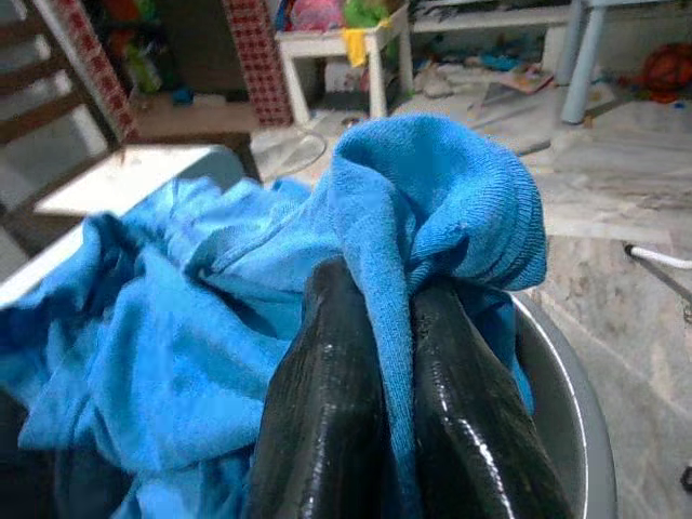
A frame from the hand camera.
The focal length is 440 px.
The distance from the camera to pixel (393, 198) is 8.4 centimeters.
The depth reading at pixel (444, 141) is 8.6 centimeters.
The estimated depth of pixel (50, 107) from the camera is 97.8 centimeters.
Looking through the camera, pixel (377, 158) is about 8.9 centimeters away.
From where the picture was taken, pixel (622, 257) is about 110.6 centimeters away.
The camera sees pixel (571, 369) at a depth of 23.8 centimeters.
